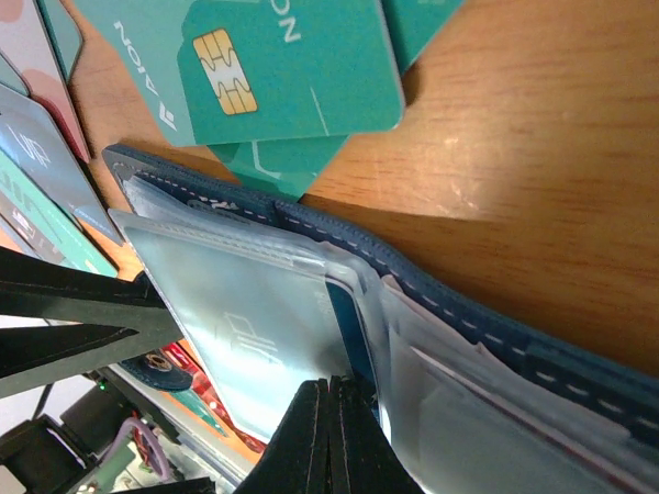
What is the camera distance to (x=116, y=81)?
84mm

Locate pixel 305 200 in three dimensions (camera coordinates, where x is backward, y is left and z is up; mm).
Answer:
(-69, 4, 7)

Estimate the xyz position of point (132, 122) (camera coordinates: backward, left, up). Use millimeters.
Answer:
(-90, 41, 26)

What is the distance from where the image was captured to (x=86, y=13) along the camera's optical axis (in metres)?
0.073

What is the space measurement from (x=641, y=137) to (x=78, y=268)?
0.236m

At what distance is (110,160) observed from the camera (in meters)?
0.101

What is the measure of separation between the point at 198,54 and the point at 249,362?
0.238ft

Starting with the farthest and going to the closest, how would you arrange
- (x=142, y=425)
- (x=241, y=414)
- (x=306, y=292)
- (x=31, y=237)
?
1. (x=142, y=425)
2. (x=31, y=237)
3. (x=241, y=414)
4. (x=306, y=292)

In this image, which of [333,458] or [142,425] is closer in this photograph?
[333,458]

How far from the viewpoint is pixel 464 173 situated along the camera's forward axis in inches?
1.90

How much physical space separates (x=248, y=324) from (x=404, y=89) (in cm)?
6.3

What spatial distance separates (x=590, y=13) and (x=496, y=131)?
1.2 centimetres

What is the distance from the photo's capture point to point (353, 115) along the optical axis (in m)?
0.050

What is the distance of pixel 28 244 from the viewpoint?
0.282 meters

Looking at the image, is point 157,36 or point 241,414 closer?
point 157,36

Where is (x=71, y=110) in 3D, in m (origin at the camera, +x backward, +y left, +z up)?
(-0.102, 0.062, 0.033)

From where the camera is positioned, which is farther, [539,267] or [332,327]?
[332,327]

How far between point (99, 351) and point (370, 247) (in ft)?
0.314

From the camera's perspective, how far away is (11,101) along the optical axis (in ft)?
0.398

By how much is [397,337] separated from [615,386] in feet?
0.086

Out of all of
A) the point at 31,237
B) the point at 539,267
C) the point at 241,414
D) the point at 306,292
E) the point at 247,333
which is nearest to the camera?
the point at 539,267

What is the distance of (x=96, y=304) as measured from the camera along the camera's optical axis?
105mm

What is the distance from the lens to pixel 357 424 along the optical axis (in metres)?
0.071
